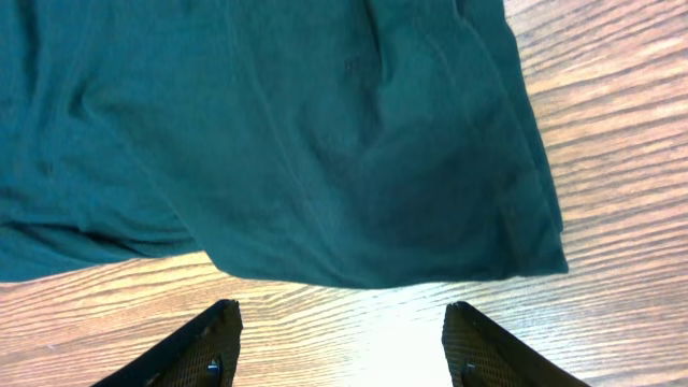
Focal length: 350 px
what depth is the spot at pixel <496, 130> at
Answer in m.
0.171

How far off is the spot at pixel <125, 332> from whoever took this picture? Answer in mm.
280

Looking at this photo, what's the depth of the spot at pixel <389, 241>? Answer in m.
0.201

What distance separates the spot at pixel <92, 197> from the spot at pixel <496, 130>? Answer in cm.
27.0

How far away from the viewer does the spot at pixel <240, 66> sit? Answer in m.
0.196

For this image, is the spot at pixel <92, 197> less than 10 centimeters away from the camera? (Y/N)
N

